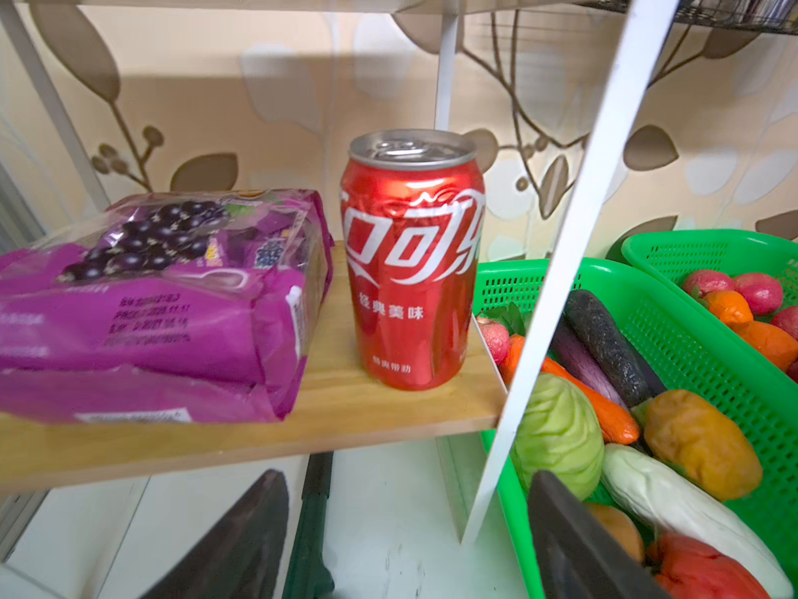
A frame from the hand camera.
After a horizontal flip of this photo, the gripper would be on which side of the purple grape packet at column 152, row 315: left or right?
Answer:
left
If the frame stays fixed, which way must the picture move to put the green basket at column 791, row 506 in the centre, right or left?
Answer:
left
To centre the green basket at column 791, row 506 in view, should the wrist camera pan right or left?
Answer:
right
